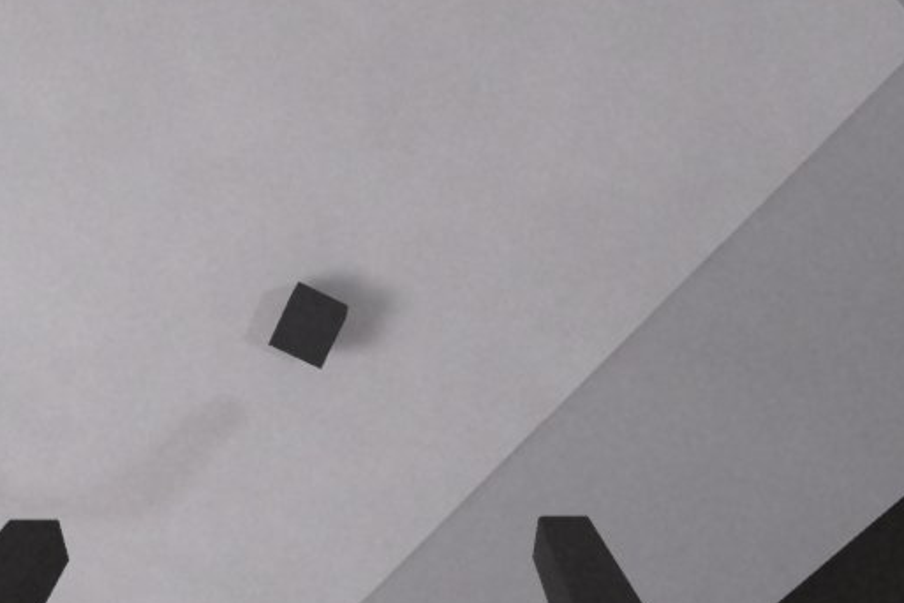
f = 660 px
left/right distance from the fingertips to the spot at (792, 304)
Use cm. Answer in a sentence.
For the fingers to line up with the spot at (792, 304), the hand should shift 16.7 cm to the right.
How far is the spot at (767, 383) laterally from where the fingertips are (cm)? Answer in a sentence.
In the left-right direction, the spot at (767, 383) is displaced from the claw by 16.4 cm to the right.
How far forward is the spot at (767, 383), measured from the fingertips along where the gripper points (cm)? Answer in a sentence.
For the fingertips to be even with the spot at (767, 383), the arm must advance 12.9 cm.
